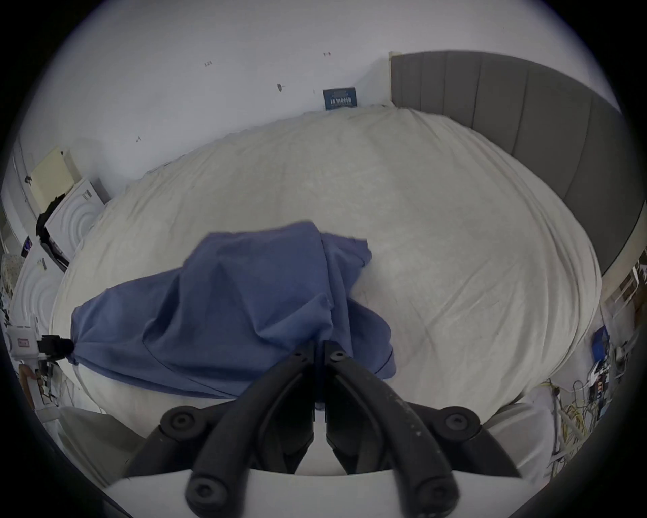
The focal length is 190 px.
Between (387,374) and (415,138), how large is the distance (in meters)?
0.47

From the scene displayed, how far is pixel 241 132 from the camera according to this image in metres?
0.77

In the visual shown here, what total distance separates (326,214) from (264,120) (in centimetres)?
97.9

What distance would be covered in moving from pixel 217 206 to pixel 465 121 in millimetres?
664

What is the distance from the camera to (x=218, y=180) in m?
0.37

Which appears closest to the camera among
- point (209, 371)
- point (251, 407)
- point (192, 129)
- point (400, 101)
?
point (251, 407)

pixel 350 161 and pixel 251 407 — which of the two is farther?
pixel 350 161

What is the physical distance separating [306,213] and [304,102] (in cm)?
95.7

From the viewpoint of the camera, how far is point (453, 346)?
0.433 feet

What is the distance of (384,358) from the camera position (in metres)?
0.12

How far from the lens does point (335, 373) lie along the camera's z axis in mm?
74

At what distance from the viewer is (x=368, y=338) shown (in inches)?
5.18

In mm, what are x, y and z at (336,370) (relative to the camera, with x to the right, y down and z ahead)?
(6, 48, 74)

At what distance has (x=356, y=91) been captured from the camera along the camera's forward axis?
0.77 meters

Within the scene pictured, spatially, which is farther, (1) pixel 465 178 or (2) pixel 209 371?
(1) pixel 465 178

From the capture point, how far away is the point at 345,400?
6.4 cm

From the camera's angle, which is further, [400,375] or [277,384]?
[400,375]

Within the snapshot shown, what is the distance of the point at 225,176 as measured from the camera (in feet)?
1.23

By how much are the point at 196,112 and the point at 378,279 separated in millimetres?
1249

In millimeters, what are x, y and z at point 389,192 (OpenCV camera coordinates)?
(94, -96, 253)

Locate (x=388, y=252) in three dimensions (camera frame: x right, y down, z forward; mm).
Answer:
(69, -8, 198)

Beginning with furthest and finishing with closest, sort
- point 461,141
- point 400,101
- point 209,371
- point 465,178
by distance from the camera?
point 400,101, point 461,141, point 465,178, point 209,371

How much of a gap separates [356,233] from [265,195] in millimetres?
173
